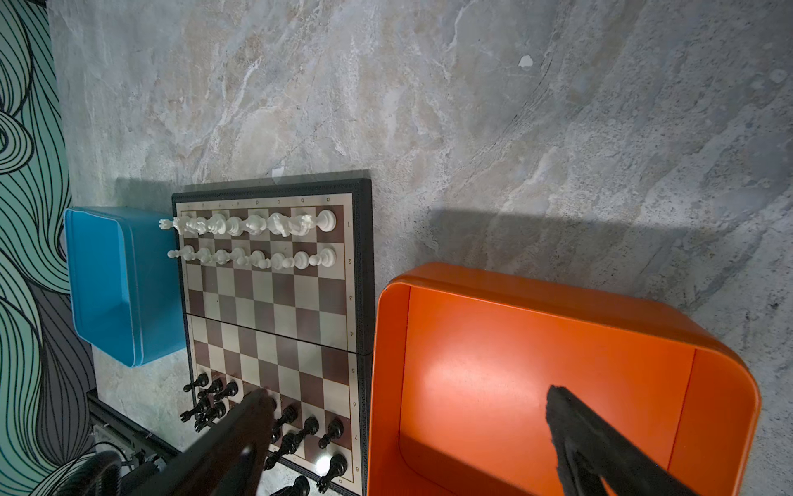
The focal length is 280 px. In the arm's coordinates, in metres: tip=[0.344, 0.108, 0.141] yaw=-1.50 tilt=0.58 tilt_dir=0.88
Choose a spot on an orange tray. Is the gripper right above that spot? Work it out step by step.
Orange tray: pixel (480, 336)
Where the gripper would land: (478, 302)
Error right in the picture ≈ 0.001 m
Error up in the picture ≈ -0.025 m
Picture right, in the arm's axes = (cos(yaw), sin(yaw)) = (cos(-1.50), sin(-1.50)) = (0.071, -0.997)
Picture up, in the arm's axes = (-sin(yaw), cos(yaw)) = (0.997, 0.071)
Move = error right × picture right + error up × picture up = 0.001 × (0.071, -0.997) + (-0.025) × (0.997, 0.071) = (-0.025, -0.003) m
Target = tip + move = (0.344, 0.108) + (-0.025, -0.003) = (0.319, 0.105) m
Length of the move = √((-0.025)² + (-0.003)²) = 0.025 m
Lined up (within 0.02 m)? 0.025 ≥ 0.02, so no
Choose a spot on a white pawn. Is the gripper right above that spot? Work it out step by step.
White pawn: pixel (326, 259)
Where the gripper would land: (478, 302)
Error right in the picture ≈ -0.128 m
Error up in the picture ≈ 0.027 m
Picture right, in the arm's axes = (cos(yaw), sin(yaw)) = (cos(-1.50), sin(-1.50)) = (0.071, -0.997)
Picture up, in the arm's axes = (-sin(yaw), cos(yaw)) = (0.997, 0.071)
Move = error right × picture right + error up × picture up = -0.128 × (0.071, -0.997) + 0.027 × (0.997, 0.071) = (0.018, 0.130) m
Target = tip + move = (0.344, 0.108) + (0.018, 0.130) = (0.362, 0.238) m
Length of the move = √(0.018² + 0.130²) = 0.131 m
Lined up (within 0.02 m)? 0.131 ≥ 0.02, so no
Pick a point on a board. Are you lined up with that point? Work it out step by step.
Board: pixel (279, 327)
Where the gripper would land: (478, 302)
Error right in the picture ≈ -0.203 m
Error up in the picture ≈ -0.046 m
Picture right, in the arm's axes = (cos(yaw), sin(yaw)) = (cos(-1.50), sin(-1.50)) = (0.071, -0.997)
Picture up, in the arm's axes = (-sin(yaw), cos(yaw)) = (0.997, 0.071)
Move = error right × picture right + error up × picture up = -0.203 × (0.071, -0.997) + (-0.046) × (0.997, 0.071) = (-0.060, 0.199) m
Target = tip + move = (0.344, 0.108) + (-0.060, 0.199) = (0.284, 0.307) m
Length of the move = √((-0.060)² + 0.199²) = 0.208 m
Lined up (within 0.02 m)? 0.208 ≥ 0.02, so no
